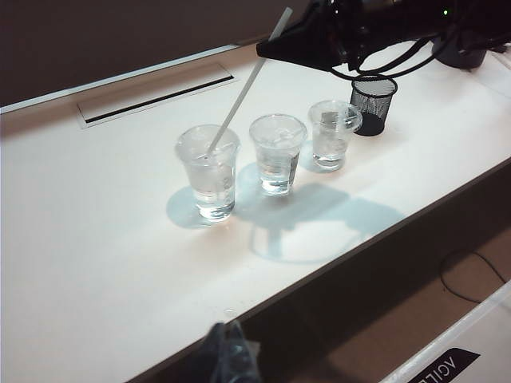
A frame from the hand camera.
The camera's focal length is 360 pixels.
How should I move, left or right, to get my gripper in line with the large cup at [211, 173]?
My answer: left.

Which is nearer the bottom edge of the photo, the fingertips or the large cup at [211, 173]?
The fingertips are nearer the bottom of the photo than the large cup at [211, 173].

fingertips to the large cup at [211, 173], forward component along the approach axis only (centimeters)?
41.1 centimetres along the approach axis.

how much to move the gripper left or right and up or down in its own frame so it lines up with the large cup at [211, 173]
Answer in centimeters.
Go 6.8 centimetres left and 15.3 centimetres down.

